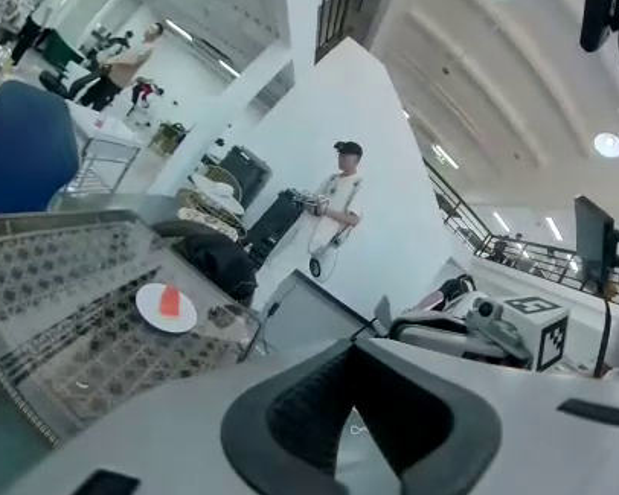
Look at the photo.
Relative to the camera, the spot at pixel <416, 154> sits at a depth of 338.7 centimeters.
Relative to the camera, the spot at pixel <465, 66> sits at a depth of 383.2 centimeters.
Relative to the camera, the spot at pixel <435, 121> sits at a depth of 633.0 centimeters.
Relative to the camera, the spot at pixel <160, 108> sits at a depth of 513.2 centimeters.
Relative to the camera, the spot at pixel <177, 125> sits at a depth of 463.5 centimeters.
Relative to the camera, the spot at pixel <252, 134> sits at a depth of 318.7 centimeters.
